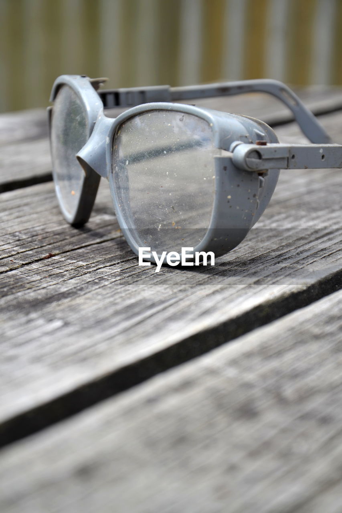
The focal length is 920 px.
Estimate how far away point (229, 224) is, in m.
0.34
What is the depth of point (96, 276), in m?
0.34
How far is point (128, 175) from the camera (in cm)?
37.1
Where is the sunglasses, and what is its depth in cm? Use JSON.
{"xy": [175, 161], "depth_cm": 35.0}
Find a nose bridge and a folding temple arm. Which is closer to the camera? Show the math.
Nose bridge: pixel (97, 146), depth ≈ 37.8 cm
Folding temple arm: pixel (219, 91), depth ≈ 53.2 cm
Comparison: 37.8 < 53.2
Closer to the camera: nose bridge
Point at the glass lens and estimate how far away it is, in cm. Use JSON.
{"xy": [164, 178], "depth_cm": 35.6}
